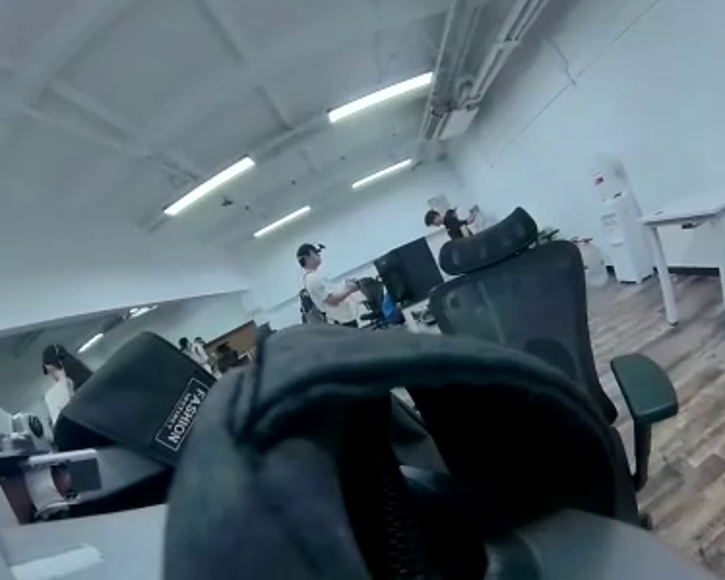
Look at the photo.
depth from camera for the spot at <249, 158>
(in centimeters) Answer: 298.0 cm
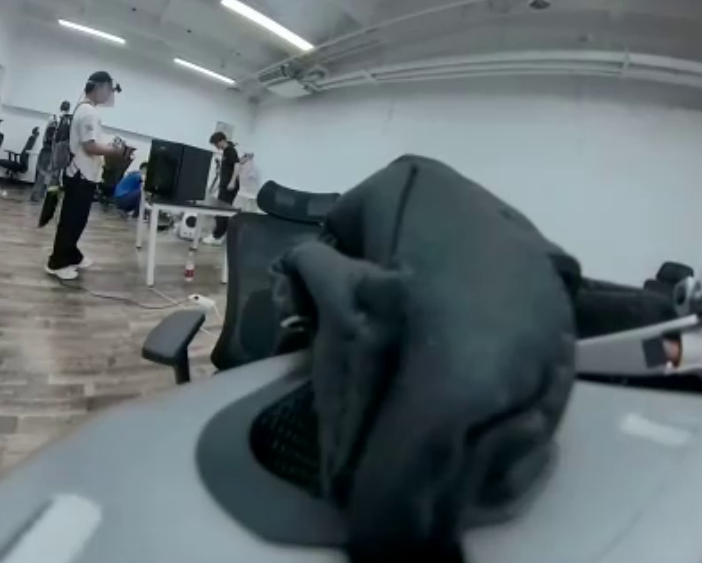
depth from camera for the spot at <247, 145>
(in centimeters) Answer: 555.5 cm
